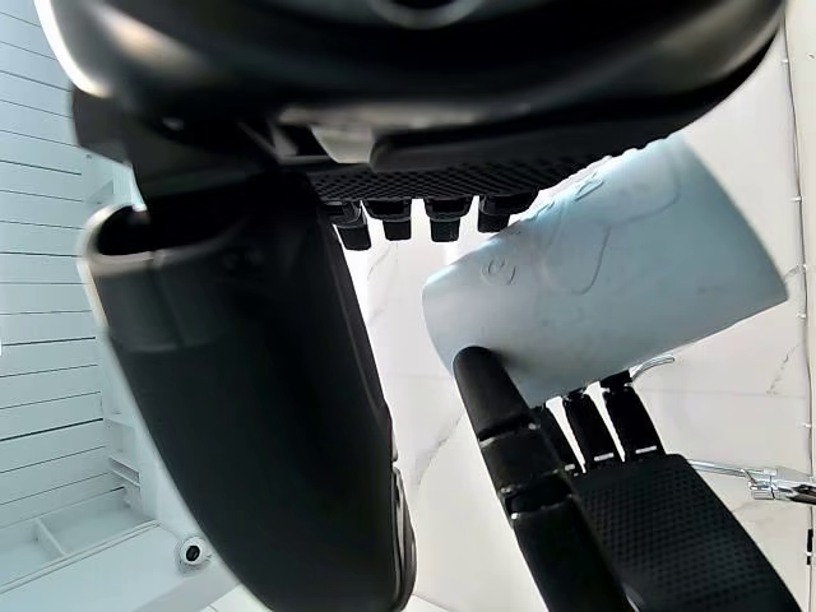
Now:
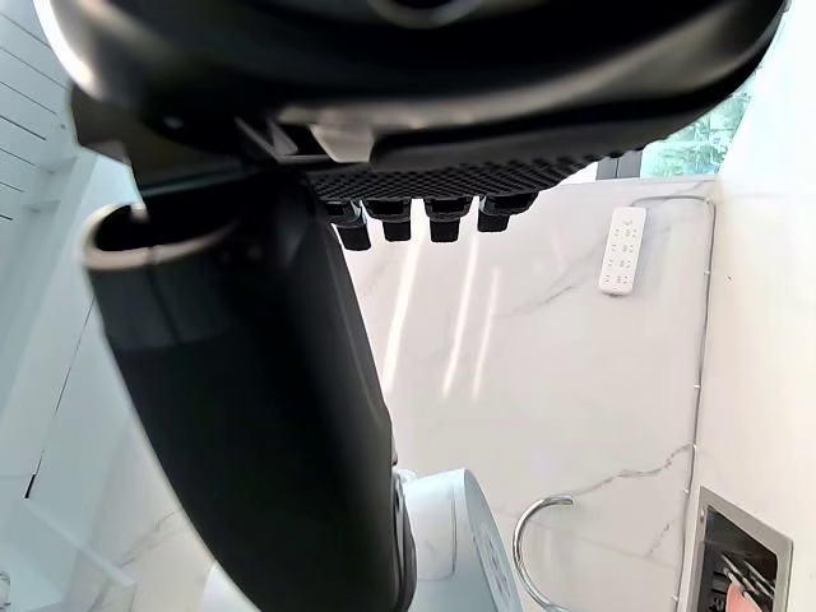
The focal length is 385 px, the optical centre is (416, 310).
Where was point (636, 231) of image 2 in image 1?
hidden
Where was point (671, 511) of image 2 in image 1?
[788, 342]
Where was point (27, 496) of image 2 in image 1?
hidden
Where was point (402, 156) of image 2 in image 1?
on the gripper
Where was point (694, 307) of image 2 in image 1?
[780, 114]
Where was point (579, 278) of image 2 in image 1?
hidden
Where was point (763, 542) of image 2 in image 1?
out of view
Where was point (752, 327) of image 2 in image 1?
out of view
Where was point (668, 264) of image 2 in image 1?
hidden
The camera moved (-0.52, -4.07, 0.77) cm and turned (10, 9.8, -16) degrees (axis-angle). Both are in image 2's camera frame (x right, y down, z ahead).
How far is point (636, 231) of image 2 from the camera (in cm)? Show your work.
Same point in image 1: hidden, so can't triangulate
Estimated depth ≈ 89.6 cm
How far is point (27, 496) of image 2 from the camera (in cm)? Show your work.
Same point in image 1: hidden, so can't triangulate
Estimated depth ≈ 137.2 cm
